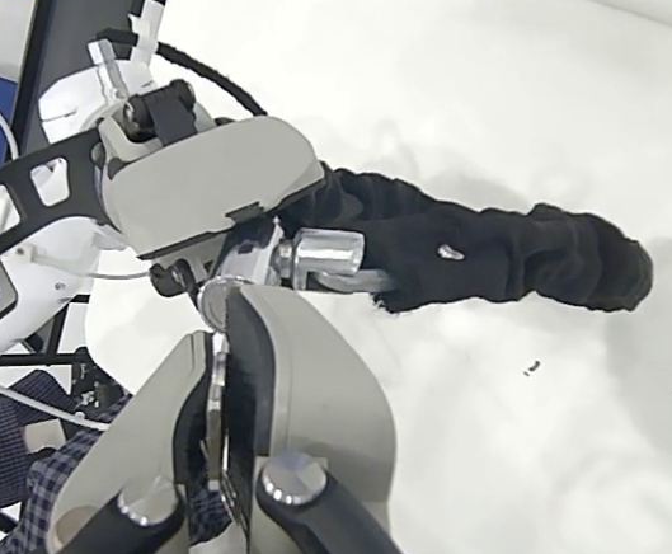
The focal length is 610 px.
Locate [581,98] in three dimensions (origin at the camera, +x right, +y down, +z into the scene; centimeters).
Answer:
(14.9, -11.1, 40.7)

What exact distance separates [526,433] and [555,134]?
0.634ft

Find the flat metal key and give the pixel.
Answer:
(215,395)

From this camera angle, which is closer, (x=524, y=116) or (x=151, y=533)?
(x=151, y=533)

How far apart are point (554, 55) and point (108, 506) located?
417 mm

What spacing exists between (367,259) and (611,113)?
0.292 metres

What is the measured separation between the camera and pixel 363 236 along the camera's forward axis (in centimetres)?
17.0

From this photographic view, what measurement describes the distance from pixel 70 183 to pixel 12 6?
7.939 feet

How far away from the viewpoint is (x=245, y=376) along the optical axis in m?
0.114

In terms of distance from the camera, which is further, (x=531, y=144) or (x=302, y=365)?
(x=531, y=144)

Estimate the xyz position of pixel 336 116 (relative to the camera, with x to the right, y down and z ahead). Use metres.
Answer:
(-0.005, -0.132, 0.512)

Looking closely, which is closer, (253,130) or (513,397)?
(253,130)

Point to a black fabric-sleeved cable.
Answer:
(501,263)

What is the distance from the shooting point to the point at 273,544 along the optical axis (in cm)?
8.4

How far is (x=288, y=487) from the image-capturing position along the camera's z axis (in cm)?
8.4

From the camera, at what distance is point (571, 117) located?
0.410 m

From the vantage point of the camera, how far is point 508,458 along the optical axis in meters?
0.413

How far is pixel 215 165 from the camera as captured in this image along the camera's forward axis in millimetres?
173

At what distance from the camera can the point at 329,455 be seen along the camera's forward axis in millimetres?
98
